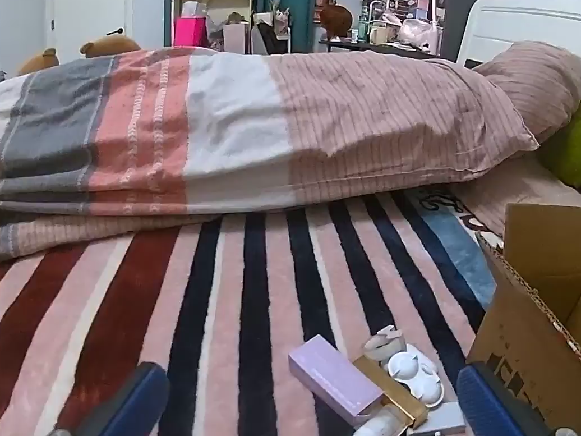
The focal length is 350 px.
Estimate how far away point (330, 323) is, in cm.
37.1
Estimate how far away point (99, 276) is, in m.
0.399
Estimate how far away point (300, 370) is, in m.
0.298
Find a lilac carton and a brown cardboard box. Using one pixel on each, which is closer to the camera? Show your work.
Lilac carton: at (319, 366), depth ≈ 29.5 cm
Brown cardboard box: at (568, 366), depth ≈ 17.5 cm
Depths: 17.5 < 29.5
Closer to the camera: brown cardboard box
